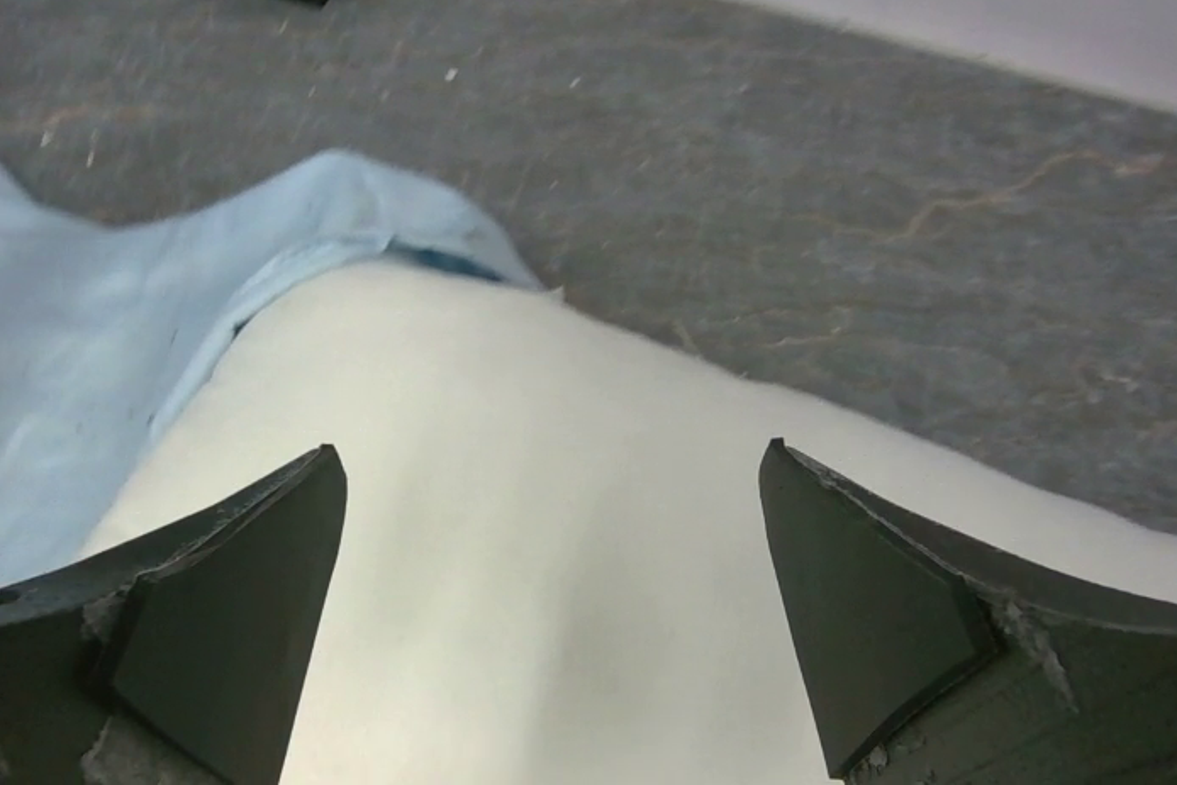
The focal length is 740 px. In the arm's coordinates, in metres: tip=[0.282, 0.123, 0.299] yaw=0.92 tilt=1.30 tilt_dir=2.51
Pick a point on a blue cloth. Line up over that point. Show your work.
Blue cloth: pixel (41, 326)
Spot straight below the gripper: (572, 554)
Error right in the image ≈ -0.339 m
Error up in the image ≈ 0.169 m
Image right, in the arm's axes = (cos(yaw), sin(yaw)) = (cos(0.92), sin(0.92)) = (0.606, 0.796)
Image up, in the arm's axes = (-sin(yaw), cos(yaw)) = (-0.796, 0.606)
Move = error right × image right + error up × image up = -0.339 × (0.606, 0.796) + 0.169 × (-0.796, 0.606) = (-0.340, -0.167) m
Target = tip + move = (0.282, 0.123) + (-0.340, -0.167) = (-0.058, -0.044) m
Length of the move = √((-0.340)² + (-0.167)²) = 0.379 m
Lined up already (within 0.02 m)? 0.379 ≥ 0.02, so no
